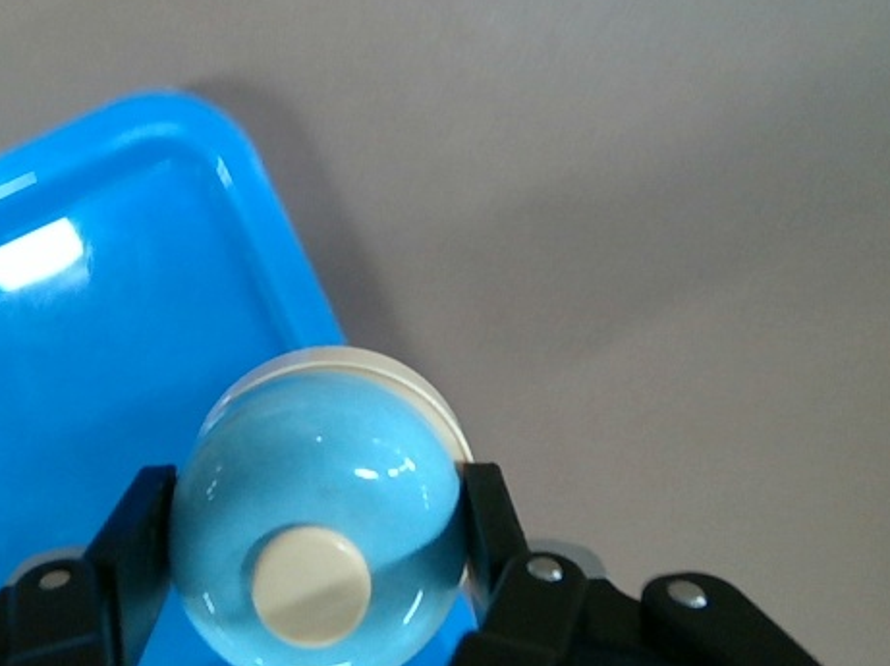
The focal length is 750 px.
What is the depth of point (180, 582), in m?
0.132
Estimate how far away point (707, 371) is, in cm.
28.8
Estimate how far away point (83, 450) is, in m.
0.292
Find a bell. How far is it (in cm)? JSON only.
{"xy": [315, 533], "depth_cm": 12.1}
